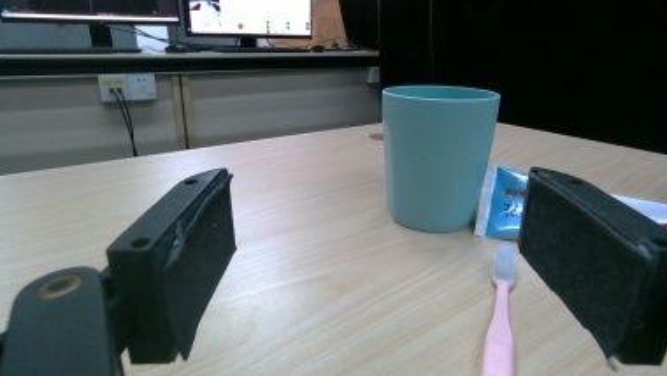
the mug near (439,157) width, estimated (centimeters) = 7.4
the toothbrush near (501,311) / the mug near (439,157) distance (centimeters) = 10.4
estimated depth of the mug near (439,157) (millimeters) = 260
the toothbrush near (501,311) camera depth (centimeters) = 19.8
